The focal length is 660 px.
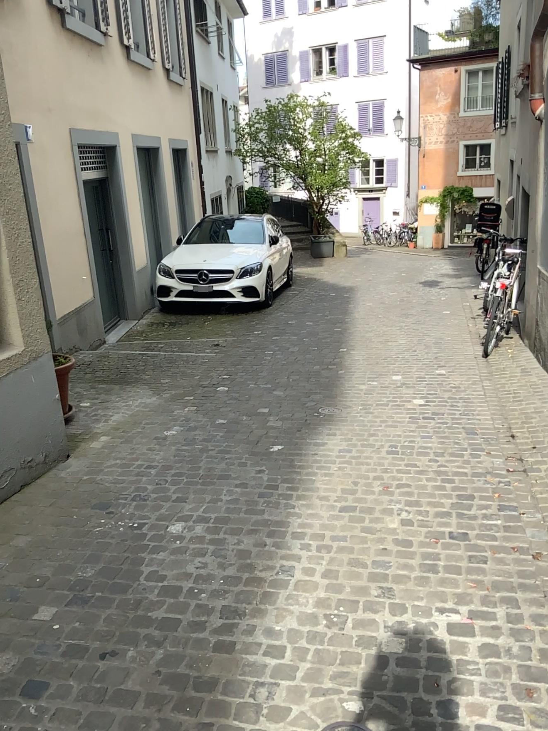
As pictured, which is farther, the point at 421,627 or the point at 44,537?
the point at 44,537

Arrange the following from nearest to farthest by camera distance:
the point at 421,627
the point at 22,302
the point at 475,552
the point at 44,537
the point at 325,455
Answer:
1. the point at 421,627
2. the point at 475,552
3. the point at 44,537
4. the point at 22,302
5. the point at 325,455

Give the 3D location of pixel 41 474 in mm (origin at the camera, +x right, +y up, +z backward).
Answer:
(-1388, -650, -3949)

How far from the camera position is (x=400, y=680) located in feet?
7.13

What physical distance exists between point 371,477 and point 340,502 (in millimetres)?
374

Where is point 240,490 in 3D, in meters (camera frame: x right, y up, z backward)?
(-0.18, -0.68, -3.63)

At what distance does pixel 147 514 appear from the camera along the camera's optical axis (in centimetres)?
336

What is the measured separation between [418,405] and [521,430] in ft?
2.78

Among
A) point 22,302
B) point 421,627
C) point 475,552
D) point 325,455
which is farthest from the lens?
point 325,455

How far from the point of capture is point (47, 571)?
2868 millimetres

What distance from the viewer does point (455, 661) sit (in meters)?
2.25

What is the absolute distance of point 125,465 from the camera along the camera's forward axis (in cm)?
404

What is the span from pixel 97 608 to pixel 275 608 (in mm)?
697

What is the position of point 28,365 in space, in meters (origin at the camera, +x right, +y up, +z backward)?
(-1.43, 0.00, -3.87)

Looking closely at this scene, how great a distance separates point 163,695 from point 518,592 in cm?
142

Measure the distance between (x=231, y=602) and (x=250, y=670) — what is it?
0.40 meters

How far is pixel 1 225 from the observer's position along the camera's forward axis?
3590mm

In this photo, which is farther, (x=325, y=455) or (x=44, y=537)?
(x=325, y=455)

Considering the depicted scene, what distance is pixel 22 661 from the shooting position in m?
2.32

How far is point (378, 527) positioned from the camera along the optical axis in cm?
317

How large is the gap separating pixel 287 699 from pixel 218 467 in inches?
75.8

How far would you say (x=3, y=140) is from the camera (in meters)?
3.44
